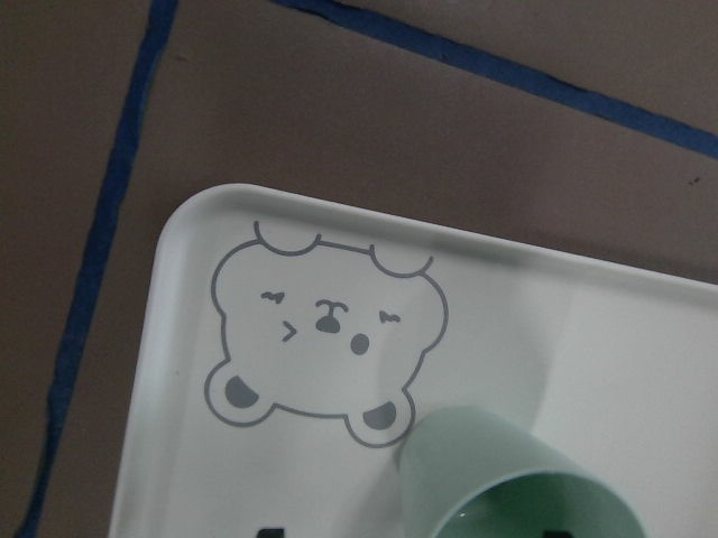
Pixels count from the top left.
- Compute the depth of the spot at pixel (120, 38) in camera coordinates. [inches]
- 8.1 in
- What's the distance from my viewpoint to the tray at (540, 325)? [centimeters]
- 23.5 cm
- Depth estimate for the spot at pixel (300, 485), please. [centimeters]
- 23.2 cm
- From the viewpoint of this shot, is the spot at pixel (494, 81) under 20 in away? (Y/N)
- Y
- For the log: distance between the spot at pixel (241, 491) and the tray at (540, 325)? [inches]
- 6.0 in
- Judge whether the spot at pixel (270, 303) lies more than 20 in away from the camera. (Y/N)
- N
